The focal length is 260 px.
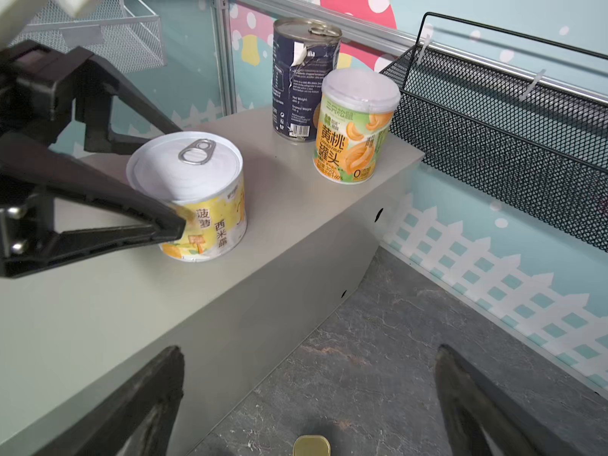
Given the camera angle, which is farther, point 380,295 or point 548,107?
point 380,295

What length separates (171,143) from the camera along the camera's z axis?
0.625 feet

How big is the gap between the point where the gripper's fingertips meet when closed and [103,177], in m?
0.125

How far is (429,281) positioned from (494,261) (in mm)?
146

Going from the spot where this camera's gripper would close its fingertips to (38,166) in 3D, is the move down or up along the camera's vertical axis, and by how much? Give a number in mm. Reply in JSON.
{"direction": "up", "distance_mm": 70}

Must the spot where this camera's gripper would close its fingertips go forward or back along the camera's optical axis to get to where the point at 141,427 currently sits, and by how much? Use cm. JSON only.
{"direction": "back", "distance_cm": 2.1}

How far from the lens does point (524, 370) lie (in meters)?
0.531

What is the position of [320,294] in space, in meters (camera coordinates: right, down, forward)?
(0.025, 0.093, 0.391)

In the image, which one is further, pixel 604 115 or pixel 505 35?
pixel 505 35

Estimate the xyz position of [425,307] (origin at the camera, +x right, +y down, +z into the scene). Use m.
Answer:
(0.283, 0.171, 0.595)

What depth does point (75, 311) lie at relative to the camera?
6.73 inches

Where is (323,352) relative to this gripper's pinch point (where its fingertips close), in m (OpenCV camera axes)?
(0.038, 0.181, 0.413)

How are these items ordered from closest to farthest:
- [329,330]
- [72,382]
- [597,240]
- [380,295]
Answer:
[72,382], [597,240], [329,330], [380,295]

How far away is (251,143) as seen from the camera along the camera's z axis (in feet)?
1.019

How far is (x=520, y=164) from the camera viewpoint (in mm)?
295

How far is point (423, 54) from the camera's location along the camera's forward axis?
41.3 centimetres

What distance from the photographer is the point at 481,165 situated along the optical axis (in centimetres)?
32.4

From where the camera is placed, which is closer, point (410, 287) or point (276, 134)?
point (276, 134)

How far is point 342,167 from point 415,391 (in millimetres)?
443

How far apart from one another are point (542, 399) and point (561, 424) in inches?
1.50

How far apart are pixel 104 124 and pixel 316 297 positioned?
12.12 inches

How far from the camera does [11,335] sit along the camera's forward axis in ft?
0.520

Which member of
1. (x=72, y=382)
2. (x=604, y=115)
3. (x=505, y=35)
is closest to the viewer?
(x=72, y=382)

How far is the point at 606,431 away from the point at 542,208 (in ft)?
1.622

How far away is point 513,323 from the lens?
0.602 m

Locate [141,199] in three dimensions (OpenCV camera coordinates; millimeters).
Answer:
(-86, -14, 136)

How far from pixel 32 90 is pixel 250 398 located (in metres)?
0.470
